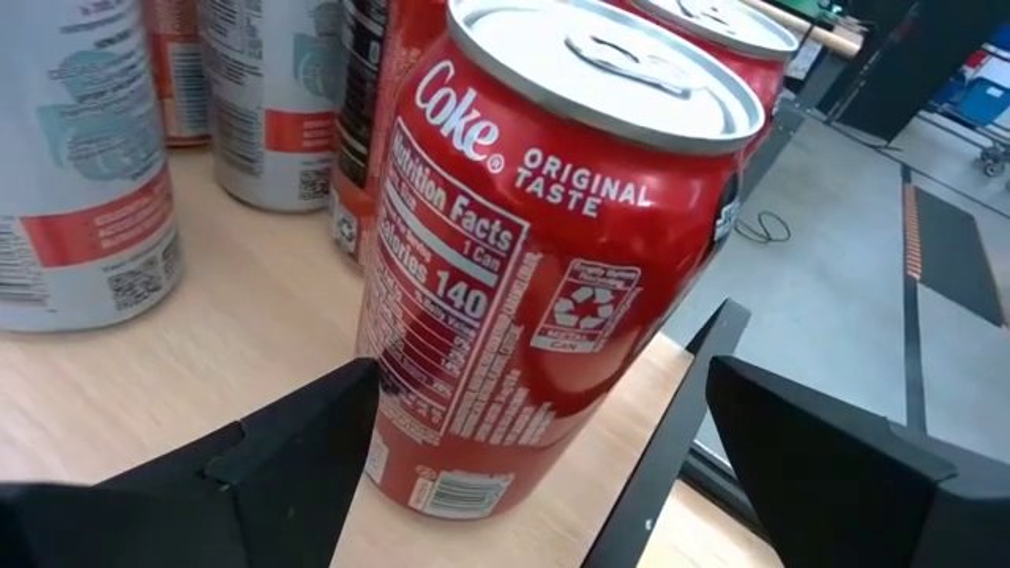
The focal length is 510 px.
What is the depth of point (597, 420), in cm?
18.2
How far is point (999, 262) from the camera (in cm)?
296.8
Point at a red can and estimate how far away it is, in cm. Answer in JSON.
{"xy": [723, 26], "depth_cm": 12.5}
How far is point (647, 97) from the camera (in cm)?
7.9
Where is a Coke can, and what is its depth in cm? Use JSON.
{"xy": [576, 123], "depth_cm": 7.3}
